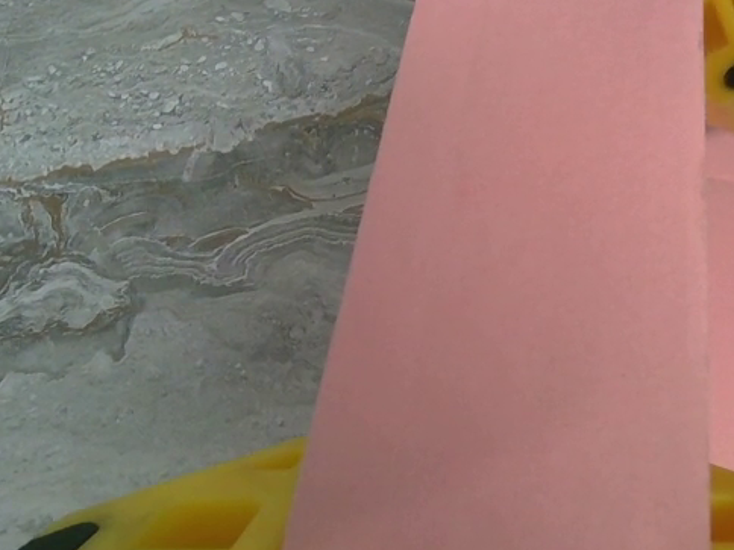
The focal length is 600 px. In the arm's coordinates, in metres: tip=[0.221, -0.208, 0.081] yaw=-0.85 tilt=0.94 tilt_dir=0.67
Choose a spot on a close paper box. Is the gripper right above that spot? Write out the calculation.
Close paper box: at (540, 259)
Where the gripper would land: (464, 467)
Error right in the picture: about 0.005 m
Error up in the picture: about 0.014 m
Picture right, in the arm's axes = (cos(yaw), sin(yaw)) = (cos(-0.85), sin(-0.85)) = (0.660, -0.751)
Picture up, in the arm's axes = (-sin(yaw), cos(yaw)) = (0.751, 0.660)
Move = error right * picture right + error up * picture up = 0.005 * (0.660, -0.751) + 0.014 * (0.751, 0.660) = (0.014, 0.005) m
New position = tip + move = (0.221, -0.208) + (0.014, 0.005) = (0.235, -0.203) m
Length of the move = sqrt(0.014^2 + 0.005^2) = 0.015 m
Lined up (within 0.02 m)? 0.015 < 0.02, so yes
